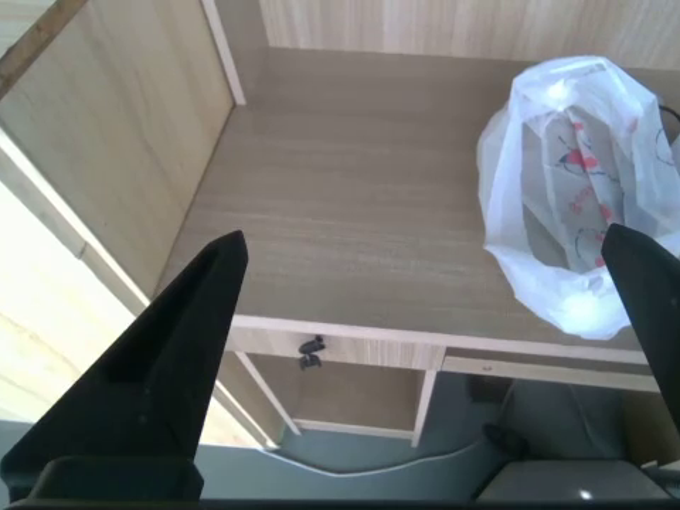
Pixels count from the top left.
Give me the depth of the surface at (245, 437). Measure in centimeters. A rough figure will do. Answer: 95 centimeters, roughly.
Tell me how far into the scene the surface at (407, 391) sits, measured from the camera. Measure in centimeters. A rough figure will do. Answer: I'd say 104 centimeters.
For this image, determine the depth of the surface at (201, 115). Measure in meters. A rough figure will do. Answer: Roughly 0.60 meters.
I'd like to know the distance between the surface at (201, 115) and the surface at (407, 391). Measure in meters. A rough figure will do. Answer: Looks like 0.73 meters.
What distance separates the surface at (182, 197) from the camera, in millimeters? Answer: 568 millimeters or so.
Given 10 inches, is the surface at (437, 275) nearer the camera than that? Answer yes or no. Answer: no
